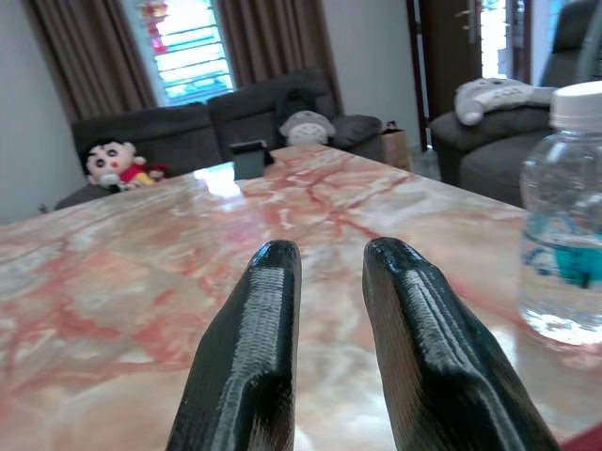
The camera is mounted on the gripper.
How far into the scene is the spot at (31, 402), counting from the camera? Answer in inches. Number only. 10
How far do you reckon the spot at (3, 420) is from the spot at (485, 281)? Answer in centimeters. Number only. 35
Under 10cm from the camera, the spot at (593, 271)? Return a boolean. false
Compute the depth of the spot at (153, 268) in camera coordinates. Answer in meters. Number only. 0.43
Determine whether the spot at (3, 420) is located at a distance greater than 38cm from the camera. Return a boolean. false
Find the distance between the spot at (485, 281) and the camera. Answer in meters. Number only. 0.28
